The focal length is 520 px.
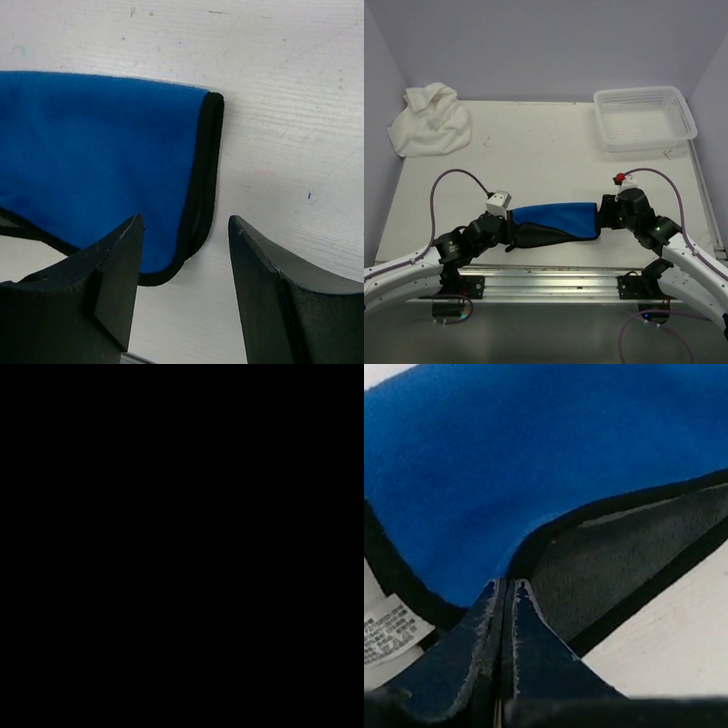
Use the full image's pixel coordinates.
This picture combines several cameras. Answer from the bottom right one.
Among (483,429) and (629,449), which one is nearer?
(483,429)

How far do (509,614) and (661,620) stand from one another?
15.0 cm

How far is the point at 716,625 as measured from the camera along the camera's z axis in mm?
261

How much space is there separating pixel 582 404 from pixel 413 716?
0.684 feet

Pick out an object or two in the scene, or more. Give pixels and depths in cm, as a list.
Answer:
- white label (383,631): 20.4 cm

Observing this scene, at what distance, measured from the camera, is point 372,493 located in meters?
0.195

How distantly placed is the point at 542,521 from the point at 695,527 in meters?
0.086

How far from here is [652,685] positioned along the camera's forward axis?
246 mm

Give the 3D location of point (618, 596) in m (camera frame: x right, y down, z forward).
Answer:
(0.033, 0.023, 0.242)

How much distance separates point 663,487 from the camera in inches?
9.55

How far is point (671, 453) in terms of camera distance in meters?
0.249

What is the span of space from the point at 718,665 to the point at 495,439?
15.5 cm

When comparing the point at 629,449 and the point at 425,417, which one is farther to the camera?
the point at 629,449

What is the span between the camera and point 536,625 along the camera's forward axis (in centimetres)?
10.8

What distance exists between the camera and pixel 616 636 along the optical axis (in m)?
0.241

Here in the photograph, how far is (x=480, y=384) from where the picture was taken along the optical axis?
20.9 centimetres

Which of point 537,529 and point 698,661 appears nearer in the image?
point 537,529

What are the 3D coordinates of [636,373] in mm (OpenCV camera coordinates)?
(43, -83, 242)
